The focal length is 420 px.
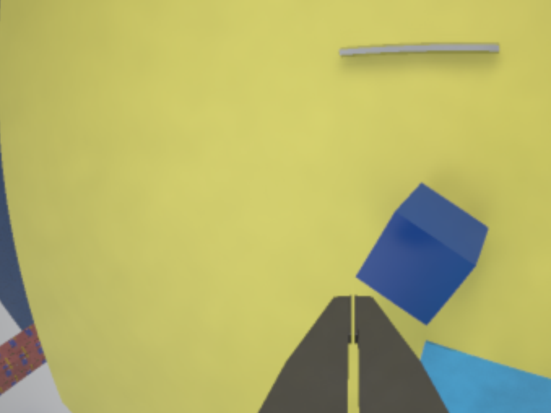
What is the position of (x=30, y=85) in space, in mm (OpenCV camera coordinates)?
(-290, -140, 419)

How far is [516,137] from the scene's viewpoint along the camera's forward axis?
0.169 metres

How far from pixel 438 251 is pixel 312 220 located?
9.8 cm

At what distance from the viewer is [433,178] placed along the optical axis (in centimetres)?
20.1

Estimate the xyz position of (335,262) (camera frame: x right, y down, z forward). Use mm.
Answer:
(37, 35, 255)

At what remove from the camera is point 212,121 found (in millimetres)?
273

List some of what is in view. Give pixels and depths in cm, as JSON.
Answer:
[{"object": "tile", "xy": [491, 397], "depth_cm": 22.1}, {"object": "block", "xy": [423, 254], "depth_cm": 17.2}]

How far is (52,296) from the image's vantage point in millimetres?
604

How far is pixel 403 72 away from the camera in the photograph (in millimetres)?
191

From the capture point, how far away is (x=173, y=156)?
0.308 meters

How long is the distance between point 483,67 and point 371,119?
0.211ft

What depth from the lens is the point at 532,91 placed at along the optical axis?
0.517 ft

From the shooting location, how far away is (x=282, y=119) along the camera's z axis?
0.791 ft
